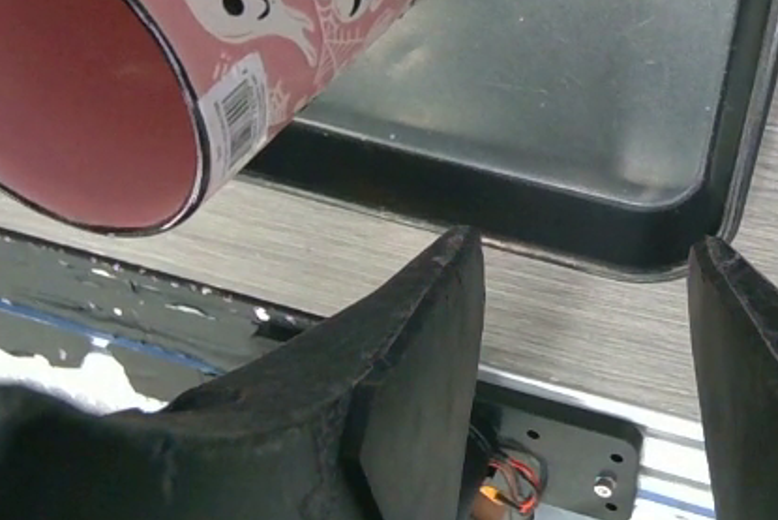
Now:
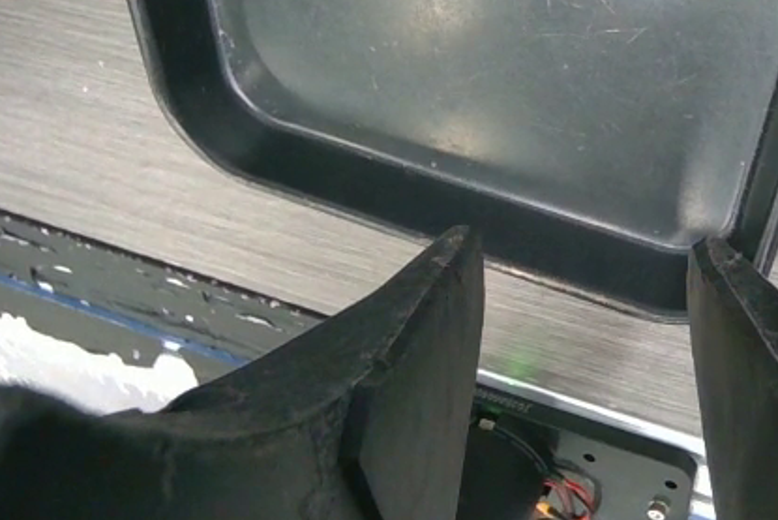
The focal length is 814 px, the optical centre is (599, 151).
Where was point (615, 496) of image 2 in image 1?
[561, 474]
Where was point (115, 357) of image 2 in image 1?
[40, 359]
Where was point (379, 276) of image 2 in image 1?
[313, 254]
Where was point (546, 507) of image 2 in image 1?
[491, 490]
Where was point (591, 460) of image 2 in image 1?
[535, 437]
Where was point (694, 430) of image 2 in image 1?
[639, 402]
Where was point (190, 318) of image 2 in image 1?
[118, 311]
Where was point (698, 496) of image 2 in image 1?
[646, 470]
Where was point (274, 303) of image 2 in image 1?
[206, 289]
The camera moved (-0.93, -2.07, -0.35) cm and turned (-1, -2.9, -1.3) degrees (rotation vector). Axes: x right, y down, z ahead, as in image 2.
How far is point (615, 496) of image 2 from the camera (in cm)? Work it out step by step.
Same point in image 1: (561, 474)
Lens distortion: small
With the camera's turn undone = (561, 474) rotated by (1, 2.9, 1.3) degrees = (595, 457)
Parallax in y = 457 − 496 = -39 px
Pixels from centre = 457 − 151 = 306 px
Depth = (focal length × move down − pixels from centre × move ahead) / parallax = (814 × (-2.07) − 306 × (-0.35)) / (-39) = (-1684.98 − (-107.1)) / (-39) = -1577.88 / (-39) = 40.5 cm
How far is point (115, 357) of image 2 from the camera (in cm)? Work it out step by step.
Same point in image 1: (40, 359)
Lens distortion: too large to triangulate
Estimated depth ≈ 50.8 cm
